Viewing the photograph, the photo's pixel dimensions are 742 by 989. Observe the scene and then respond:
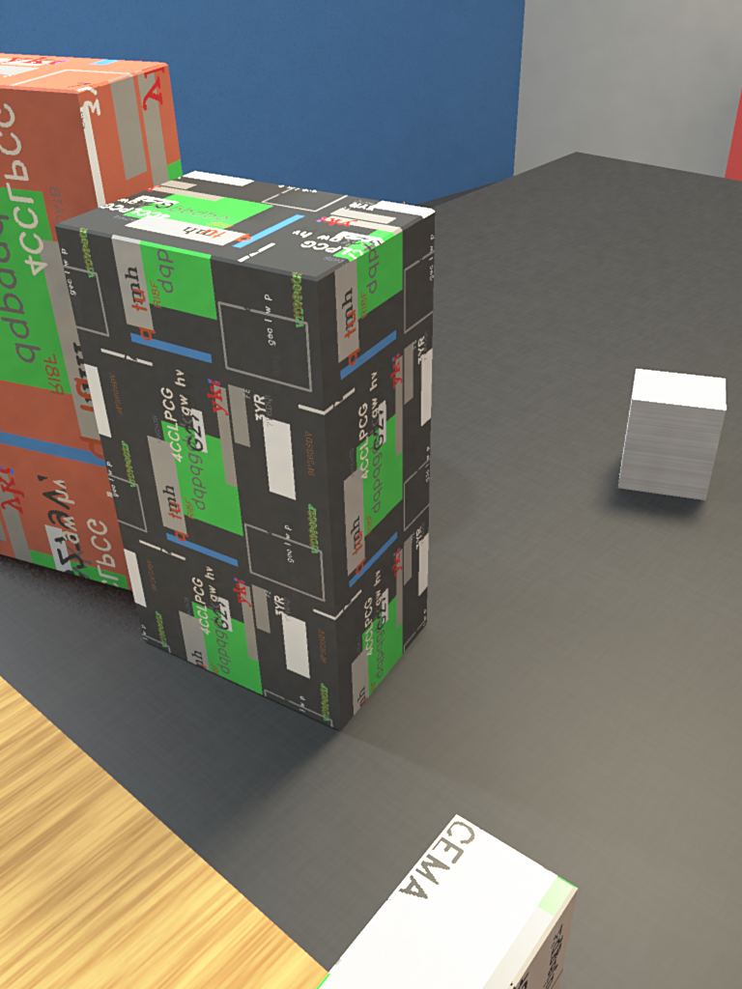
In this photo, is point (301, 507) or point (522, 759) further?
point (522, 759)

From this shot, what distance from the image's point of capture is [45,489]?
38.3 centimetres

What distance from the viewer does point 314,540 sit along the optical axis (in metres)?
0.286

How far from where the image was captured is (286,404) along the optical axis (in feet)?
0.862

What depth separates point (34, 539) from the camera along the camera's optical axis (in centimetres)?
40.4

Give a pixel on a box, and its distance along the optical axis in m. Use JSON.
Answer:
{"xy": [265, 425], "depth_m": 0.272}

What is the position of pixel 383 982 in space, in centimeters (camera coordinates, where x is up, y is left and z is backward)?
(-9.0, -0.2, -17.0)

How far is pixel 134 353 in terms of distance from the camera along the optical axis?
0.939ft

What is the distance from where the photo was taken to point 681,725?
0.330 metres

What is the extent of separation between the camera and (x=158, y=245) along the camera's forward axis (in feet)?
0.848

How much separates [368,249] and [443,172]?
366.0cm

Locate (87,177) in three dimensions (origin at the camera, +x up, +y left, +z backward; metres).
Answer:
(0.101, 0.090, -0.292)

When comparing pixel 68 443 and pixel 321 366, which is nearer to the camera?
pixel 321 366

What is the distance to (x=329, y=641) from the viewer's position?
12.11 inches

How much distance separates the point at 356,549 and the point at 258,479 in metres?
0.040

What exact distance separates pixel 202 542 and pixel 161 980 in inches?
5.25

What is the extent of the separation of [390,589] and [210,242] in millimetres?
139

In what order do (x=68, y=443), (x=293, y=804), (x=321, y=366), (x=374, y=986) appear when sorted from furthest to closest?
(x=68, y=443) → (x=293, y=804) → (x=321, y=366) → (x=374, y=986)
